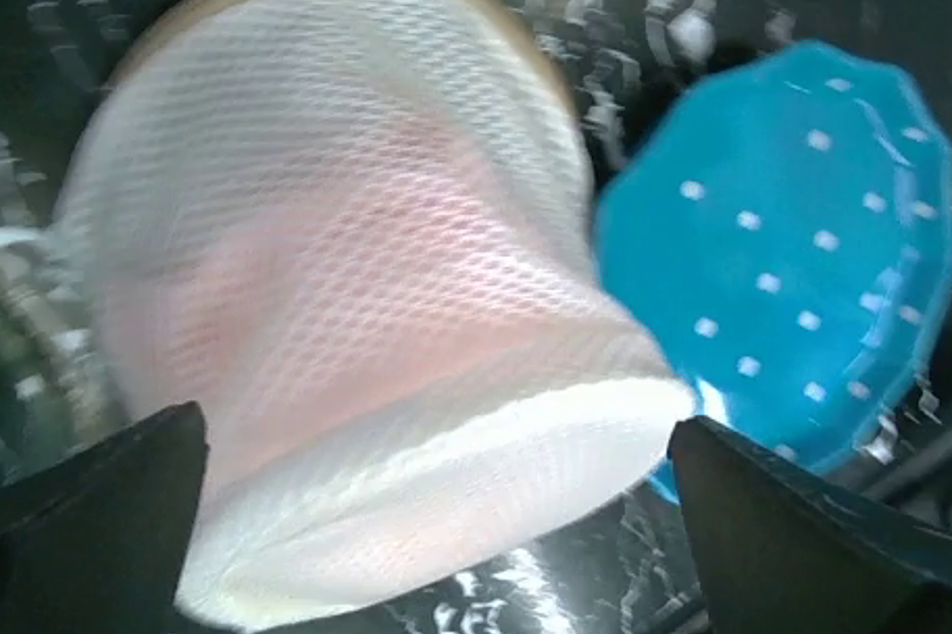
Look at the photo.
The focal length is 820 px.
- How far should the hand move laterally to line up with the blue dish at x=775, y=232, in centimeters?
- Looks like 13.8 centimeters to the right.
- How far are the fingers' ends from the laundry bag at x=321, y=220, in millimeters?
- roughly 77 millimeters
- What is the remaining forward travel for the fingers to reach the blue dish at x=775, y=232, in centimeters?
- 17.1 centimeters ahead.
